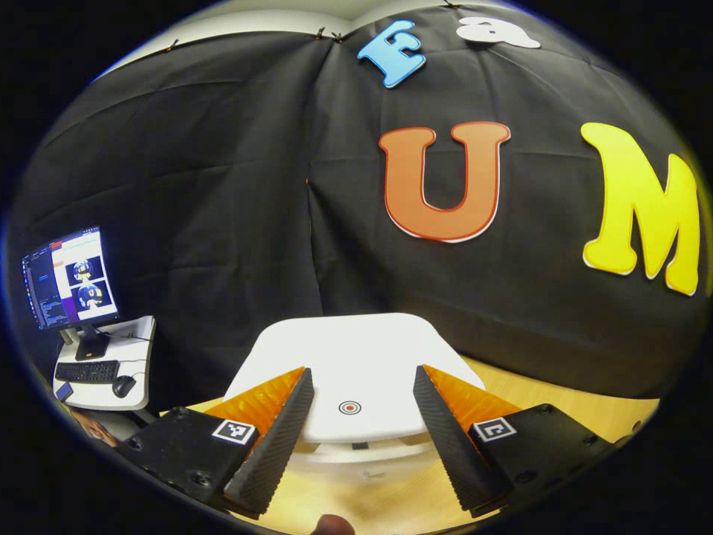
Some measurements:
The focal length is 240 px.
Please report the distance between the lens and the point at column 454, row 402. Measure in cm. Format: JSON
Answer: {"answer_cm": 9.2}
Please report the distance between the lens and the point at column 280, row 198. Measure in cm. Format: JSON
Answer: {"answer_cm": 70.5}
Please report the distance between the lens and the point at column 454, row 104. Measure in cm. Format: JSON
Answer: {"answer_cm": 38.2}
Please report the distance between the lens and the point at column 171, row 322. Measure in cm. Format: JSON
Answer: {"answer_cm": 67.1}
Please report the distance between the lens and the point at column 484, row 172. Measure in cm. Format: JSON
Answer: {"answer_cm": 38.2}
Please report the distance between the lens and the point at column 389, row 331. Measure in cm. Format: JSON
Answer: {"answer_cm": 25.6}
